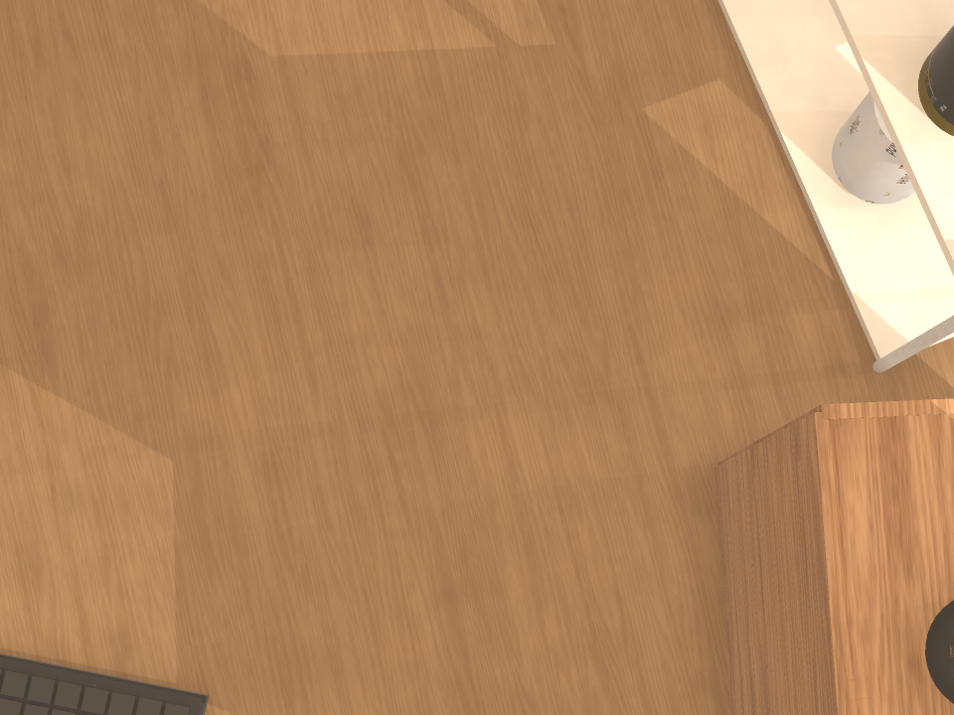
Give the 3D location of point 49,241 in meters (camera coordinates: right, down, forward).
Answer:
(-0.313, -0.085, 1.173)

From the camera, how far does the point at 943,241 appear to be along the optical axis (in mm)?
946

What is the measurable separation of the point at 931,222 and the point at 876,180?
0.539 ft

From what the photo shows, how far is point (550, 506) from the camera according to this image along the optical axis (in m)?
1.145

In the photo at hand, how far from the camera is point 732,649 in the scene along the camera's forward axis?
110.4cm

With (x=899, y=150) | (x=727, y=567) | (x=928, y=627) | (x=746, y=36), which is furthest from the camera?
(x=746, y=36)

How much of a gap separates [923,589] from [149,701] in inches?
21.95

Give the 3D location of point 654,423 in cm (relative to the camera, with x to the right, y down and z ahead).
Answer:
(12.8, 4.8, 115.4)

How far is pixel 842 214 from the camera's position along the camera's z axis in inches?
45.94

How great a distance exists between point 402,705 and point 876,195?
0.493 meters

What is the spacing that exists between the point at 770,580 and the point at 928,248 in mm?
335

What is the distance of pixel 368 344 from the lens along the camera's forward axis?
116.2 centimetres

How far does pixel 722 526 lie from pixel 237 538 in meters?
0.344

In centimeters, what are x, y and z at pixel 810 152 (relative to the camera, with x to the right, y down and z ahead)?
(24.4, -15.0, 117.4)

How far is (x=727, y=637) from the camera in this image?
44.21 inches

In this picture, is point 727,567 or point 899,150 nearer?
point 899,150

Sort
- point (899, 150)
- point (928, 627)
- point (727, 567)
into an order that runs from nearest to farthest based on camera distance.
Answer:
point (928, 627)
point (899, 150)
point (727, 567)

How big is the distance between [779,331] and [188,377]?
430mm

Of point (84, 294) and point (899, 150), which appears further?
point (84, 294)

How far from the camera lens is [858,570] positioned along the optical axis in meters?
0.801

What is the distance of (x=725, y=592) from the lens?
3.684ft

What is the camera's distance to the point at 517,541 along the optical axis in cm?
114.1
